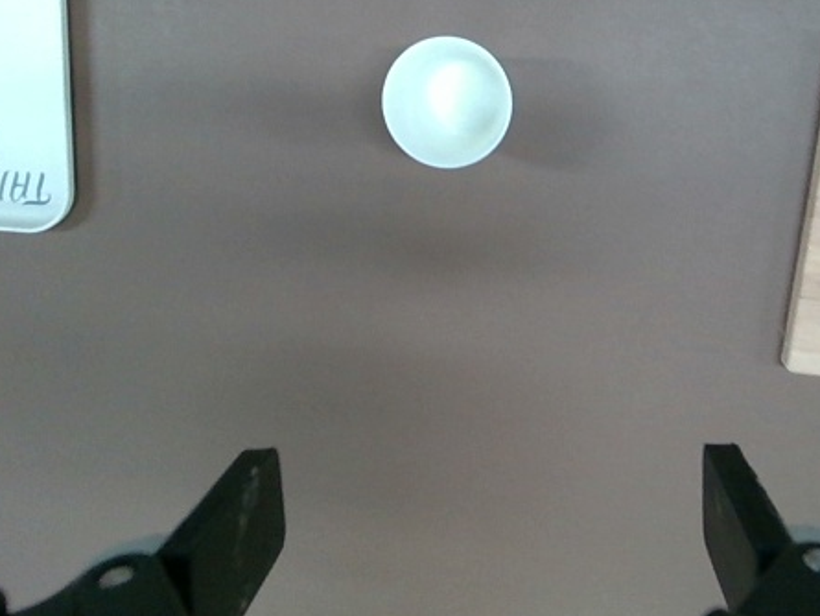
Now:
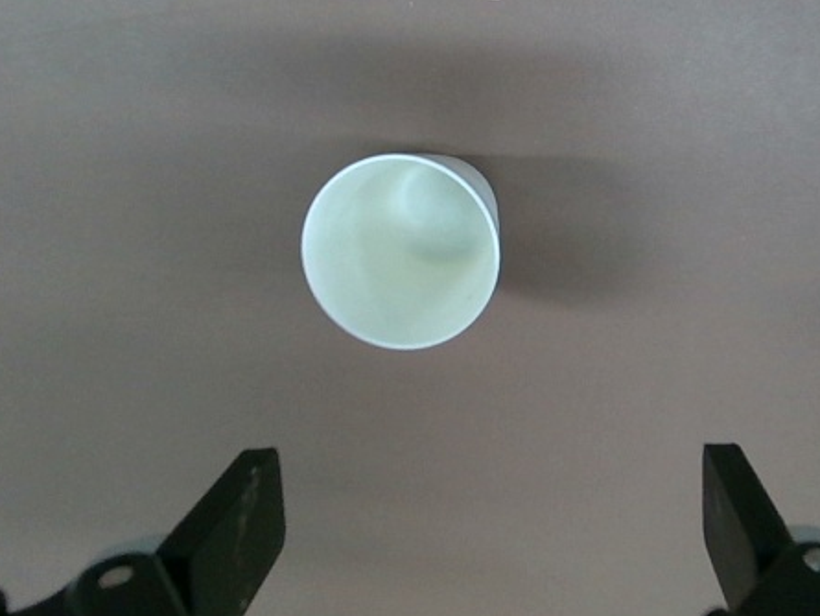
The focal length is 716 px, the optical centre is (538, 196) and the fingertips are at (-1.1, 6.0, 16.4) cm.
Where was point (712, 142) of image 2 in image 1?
[655, 48]
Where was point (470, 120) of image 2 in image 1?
[487, 33]
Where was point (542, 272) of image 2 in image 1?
[535, 141]
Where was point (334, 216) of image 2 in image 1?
[401, 81]
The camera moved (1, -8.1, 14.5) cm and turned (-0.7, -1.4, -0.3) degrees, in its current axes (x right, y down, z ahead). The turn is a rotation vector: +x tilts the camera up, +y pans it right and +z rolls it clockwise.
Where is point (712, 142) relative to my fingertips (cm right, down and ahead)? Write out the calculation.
Match in image 1: (655, 48)
Lens distortion: small
Corrected for the turn = (655, 48) rotated by (0.7, 1.4, 0.3) degrees = (674, 39)
Shift in y = 39 - 142 = -103 px
Pixels from centre = 39 - 196 = -157 px
Depth = (focal length * move down - pixels from centre * move ahead) / shift = (716 * (-8.1) - (-157) * 14.5) / (-103) = (-5799.6 - (-2276.5)) / (-103) = -3523.1 / (-103) = 34.2 cm
Right of the camera = (x - centre x) * depth / focal length = (712 - 538) * 34.2 / 716 = 8.3 cm
Down from the camera = (y - centre y) * depth / focal length = (142 - 196) * 34.2 / 716 = -2.6 cm
Offset = (right, down, depth) - fingertips = (8.3, -2.6, 34.2) - (-1.1, 6.0, 16.4) = (9.4, -8.6, 17.8) cm
Is that point where the fingertips would close? no
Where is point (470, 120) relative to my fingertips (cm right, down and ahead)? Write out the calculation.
Match in image 1: (487, 33)
Lens distortion: small
Corrected for the turn = (487, 33) rotated by (0.7, 1.4, 0.3) degrees = (505, 24)
Shift in y = 24 - 120 = -96 px
Pixels from centre = 24 - 196 = -172 px
Depth = (focal length * move down - pixels from centre * move ahead) / shift = (716 * (-8.1) - (-172) * 14.5) / (-96) = (-5799.6 - (-2494)) / (-96) = -3305.6 / (-96) = 34.4 cm
Right of the camera = (x - centre x) * depth / focal length = (470 - 538) * 34.4 / 716 = -3.3 cm
Down from the camera = (y - centre y) * depth / focal length = (120 - 196) * 34.4 / 716 = -3.7 cm
Offset = (right, down, depth) - fingertips = (-3.3, -3.7, 34.4) - (-1.1, 6.0, 16.4) = (-2.2, -9.7, 18.0) cm
Is that point where the fingertips would close? no
